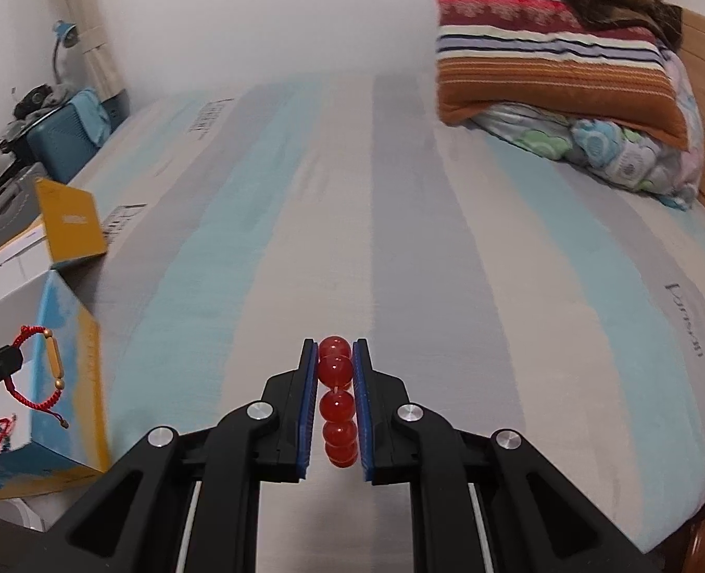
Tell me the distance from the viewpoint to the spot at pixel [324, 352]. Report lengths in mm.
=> 123 mm.
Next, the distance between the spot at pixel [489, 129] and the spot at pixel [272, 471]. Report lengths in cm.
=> 85.8 cm.
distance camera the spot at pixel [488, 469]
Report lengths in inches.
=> 2.6 in.
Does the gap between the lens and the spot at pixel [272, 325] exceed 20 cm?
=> Yes.
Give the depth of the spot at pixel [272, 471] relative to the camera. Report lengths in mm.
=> 67 mm.
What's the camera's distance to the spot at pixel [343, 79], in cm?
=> 91.8 cm.
